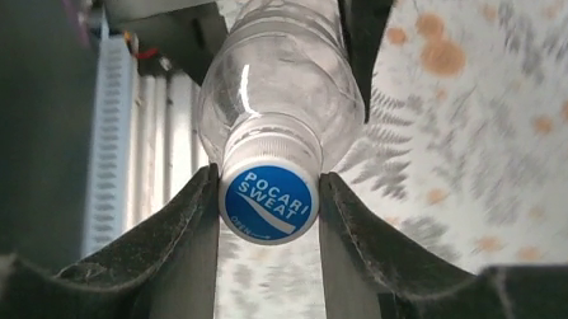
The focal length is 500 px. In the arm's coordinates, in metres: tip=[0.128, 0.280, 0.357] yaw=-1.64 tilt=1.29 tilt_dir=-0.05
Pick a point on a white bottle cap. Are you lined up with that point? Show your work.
White bottle cap: pixel (272, 156)
Going straight down, the gripper lands at: (271, 181)
Error right in the image ≈ 0.002 m
Error up in the image ≈ 0.003 m
Image right, in the arm's axes = (cos(yaw), sin(yaw)) = (cos(-1.64), sin(-1.64)) = (-0.069, -0.998)
Image up, in the arm's axes = (-sin(yaw), cos(yaw)) = (0.998, -0.069)
Move = error right * image right + error up * image up = 0.002 * (-0.069, -0.998) + 0.003 * (0.998, -0.069) = (0.003, -0.002) m
New position = tip + move = (0.128, 0.280) + (0.003, -0.002) = (0.131, 0.278) m
Distance to move = sqrt(0.003^2 + (-0.002)^2) = 0.004 m
Lined up (within 0.02 m)? 0.004 < 0.02, so yes
